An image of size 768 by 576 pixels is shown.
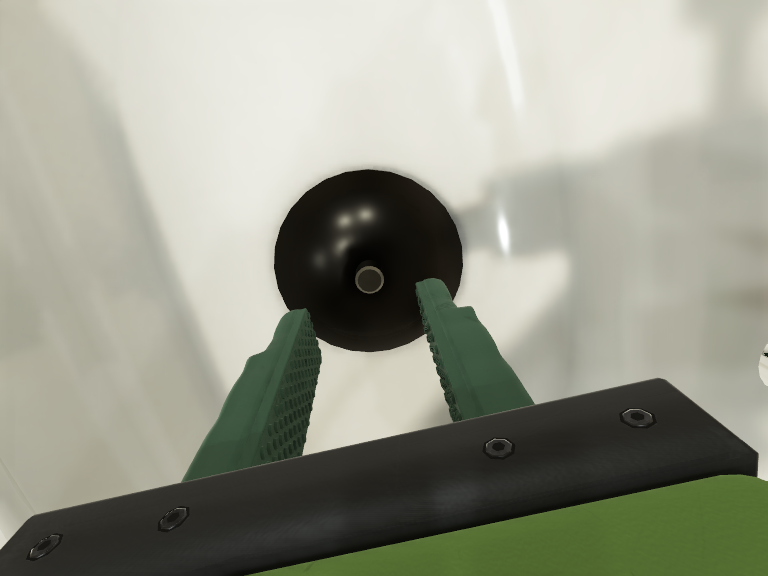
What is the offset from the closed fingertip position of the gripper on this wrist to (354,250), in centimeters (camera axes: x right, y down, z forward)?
(-1.0, -3.5, 7.0)

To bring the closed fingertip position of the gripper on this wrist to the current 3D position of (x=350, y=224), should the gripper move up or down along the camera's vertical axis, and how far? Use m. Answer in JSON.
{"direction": "up", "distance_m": 0.050}

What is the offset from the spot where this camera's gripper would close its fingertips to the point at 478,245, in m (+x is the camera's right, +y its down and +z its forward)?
(0.065, -0.040, 0.088)

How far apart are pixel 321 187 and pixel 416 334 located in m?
0.109

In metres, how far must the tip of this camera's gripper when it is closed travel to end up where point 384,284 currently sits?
0.079

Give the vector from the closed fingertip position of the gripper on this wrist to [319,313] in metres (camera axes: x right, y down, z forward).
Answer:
(-0.033, 0.002, 0.085)

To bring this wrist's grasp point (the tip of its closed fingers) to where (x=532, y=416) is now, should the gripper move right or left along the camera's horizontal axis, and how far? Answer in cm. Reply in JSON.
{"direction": "right", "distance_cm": 3.1}

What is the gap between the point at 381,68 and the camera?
0.240 meters

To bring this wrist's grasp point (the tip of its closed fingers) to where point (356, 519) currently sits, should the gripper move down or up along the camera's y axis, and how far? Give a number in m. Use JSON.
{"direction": "down", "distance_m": 0.017}

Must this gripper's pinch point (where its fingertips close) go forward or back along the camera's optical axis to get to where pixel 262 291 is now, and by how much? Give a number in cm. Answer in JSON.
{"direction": "forward", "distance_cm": 9.2}

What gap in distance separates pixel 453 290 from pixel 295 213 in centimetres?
10.7

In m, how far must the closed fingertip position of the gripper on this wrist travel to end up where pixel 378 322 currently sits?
0.088

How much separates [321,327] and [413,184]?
103mm

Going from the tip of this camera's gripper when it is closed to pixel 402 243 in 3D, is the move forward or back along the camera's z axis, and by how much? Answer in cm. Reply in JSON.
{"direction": "forward", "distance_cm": 7.1}

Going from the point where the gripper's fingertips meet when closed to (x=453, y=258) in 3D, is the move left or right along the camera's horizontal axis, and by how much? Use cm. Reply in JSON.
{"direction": "right", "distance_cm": 4.9}

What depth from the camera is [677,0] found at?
0.175m

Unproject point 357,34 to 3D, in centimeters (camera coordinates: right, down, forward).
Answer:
(-1.4, -13.4, 23.3)

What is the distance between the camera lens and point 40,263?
0.209 metres

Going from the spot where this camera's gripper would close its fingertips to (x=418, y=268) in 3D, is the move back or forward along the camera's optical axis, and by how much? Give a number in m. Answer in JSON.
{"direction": "forward", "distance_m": 0.077}

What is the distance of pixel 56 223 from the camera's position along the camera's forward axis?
0.215 m
